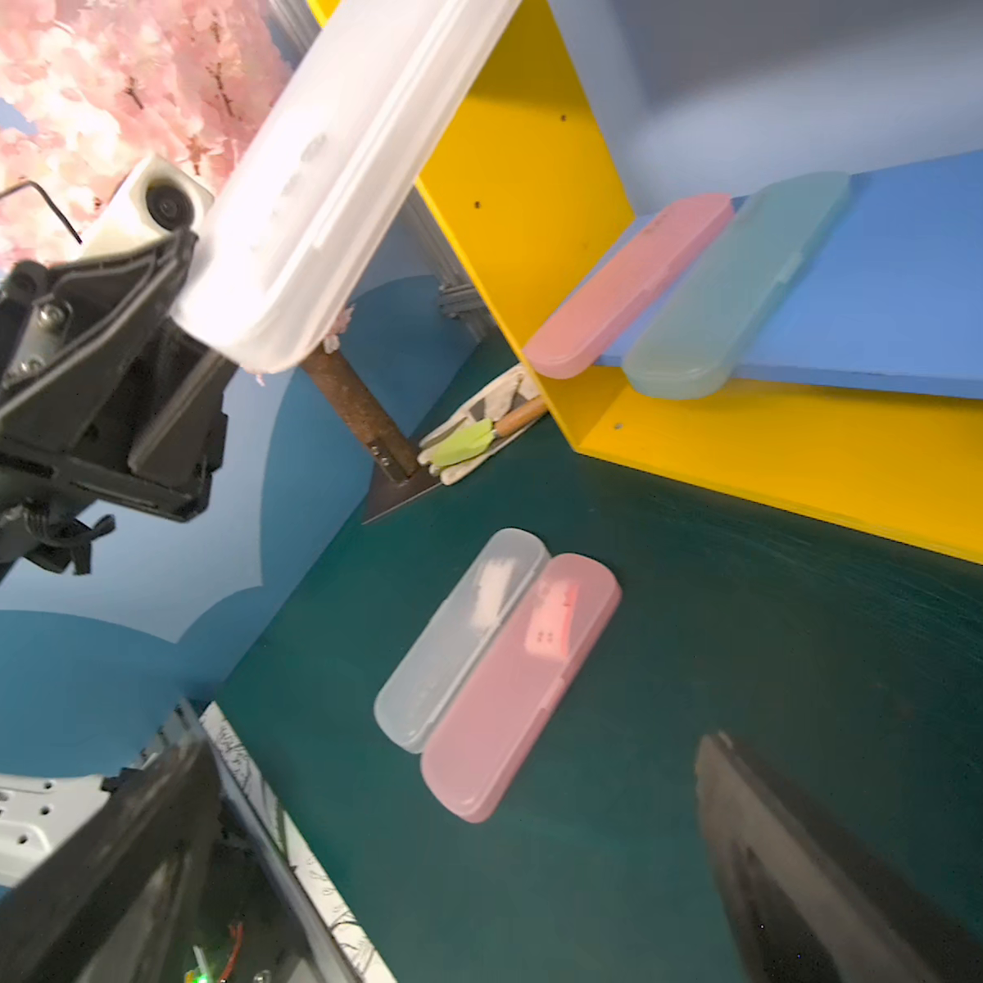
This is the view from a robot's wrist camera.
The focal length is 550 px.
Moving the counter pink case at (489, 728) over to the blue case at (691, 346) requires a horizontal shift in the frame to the right.
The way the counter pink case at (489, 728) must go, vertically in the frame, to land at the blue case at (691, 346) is up.
